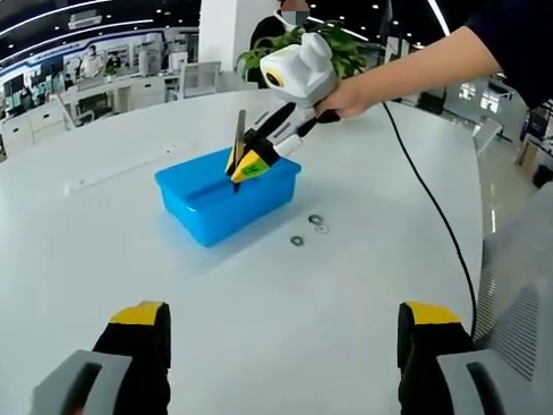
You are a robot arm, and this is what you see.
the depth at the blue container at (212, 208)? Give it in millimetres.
236 mm or so.
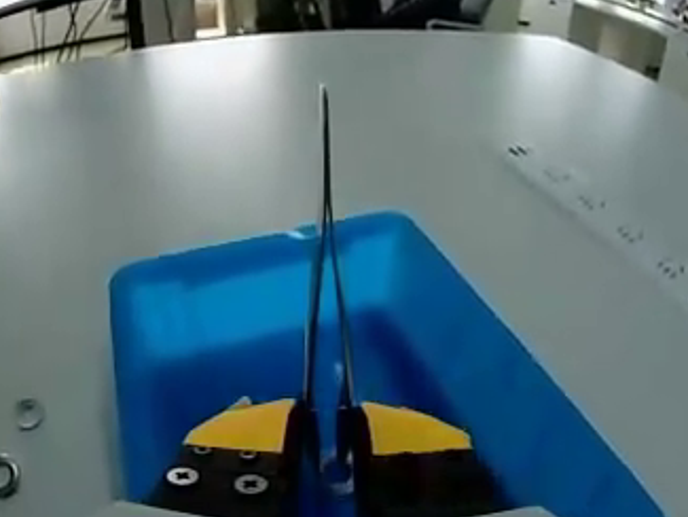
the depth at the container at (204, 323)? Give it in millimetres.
172 mm or so.
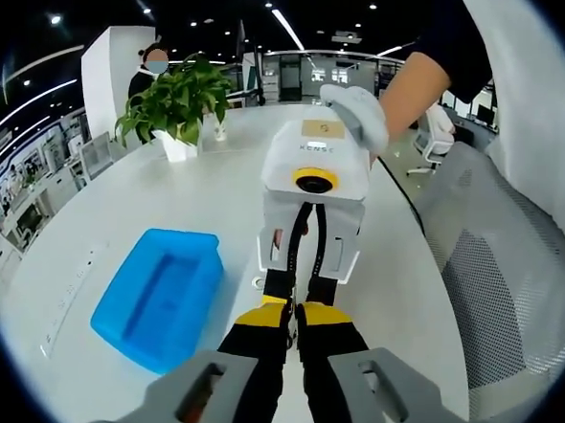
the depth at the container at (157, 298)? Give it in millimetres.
208 mm or so.
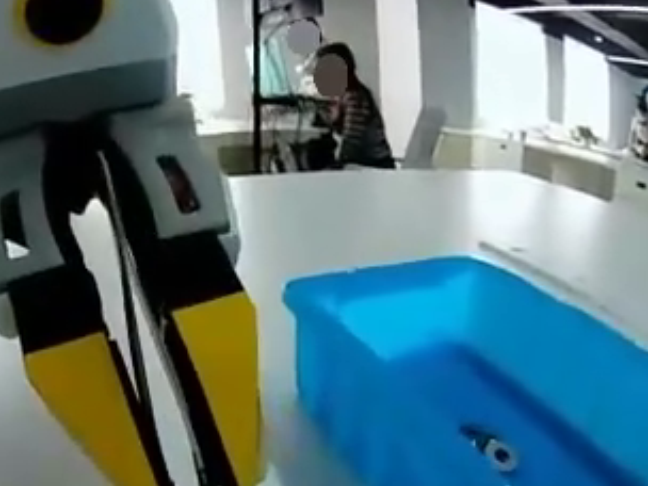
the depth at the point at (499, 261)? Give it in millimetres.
405 mm or so.
